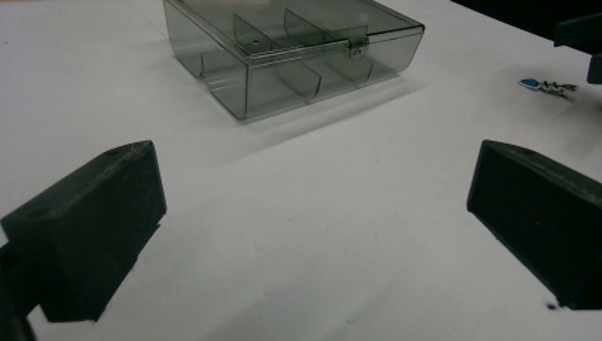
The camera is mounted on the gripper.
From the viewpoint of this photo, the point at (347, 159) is 0.203 m away.
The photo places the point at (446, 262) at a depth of 0.159 m.
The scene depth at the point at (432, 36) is 0.411 m.
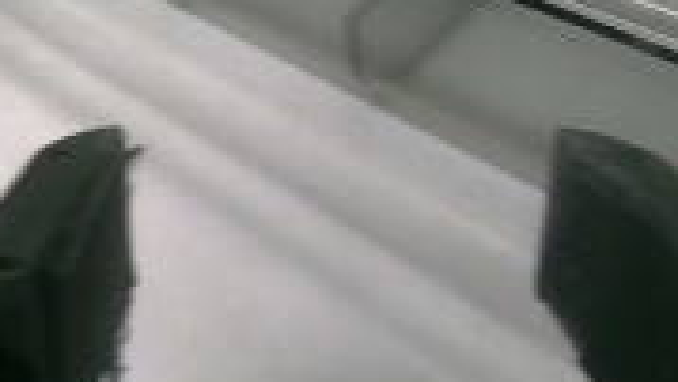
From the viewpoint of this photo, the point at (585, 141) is 0.106 m away.
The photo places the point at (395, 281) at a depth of 0.140 m.
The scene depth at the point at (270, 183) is 0.156 m.
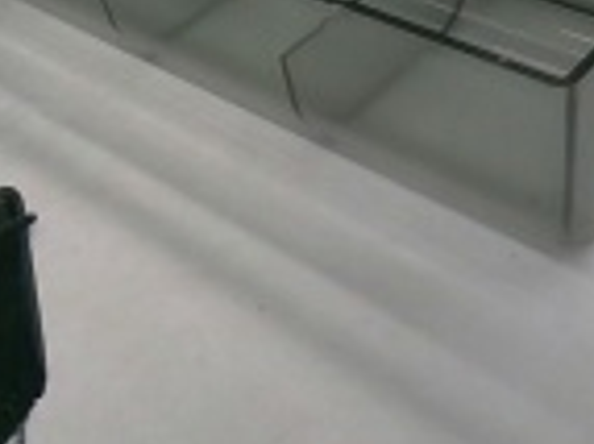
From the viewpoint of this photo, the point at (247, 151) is 0.193 m away.
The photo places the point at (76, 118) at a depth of 0.212 m.
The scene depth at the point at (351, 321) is 0.157 m.
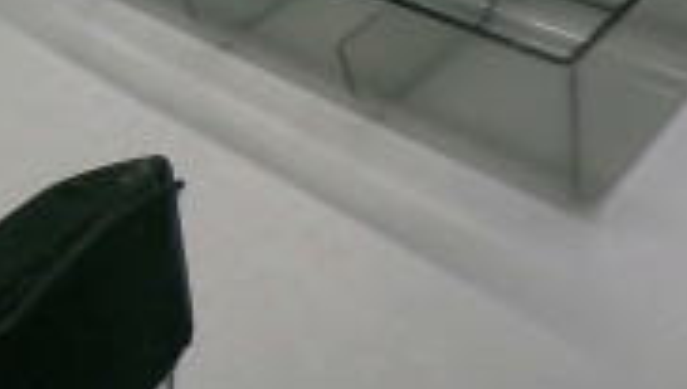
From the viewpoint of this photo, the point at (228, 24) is 0.219 m away.
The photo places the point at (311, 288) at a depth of 0.171 m.
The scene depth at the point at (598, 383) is 0.140 m.
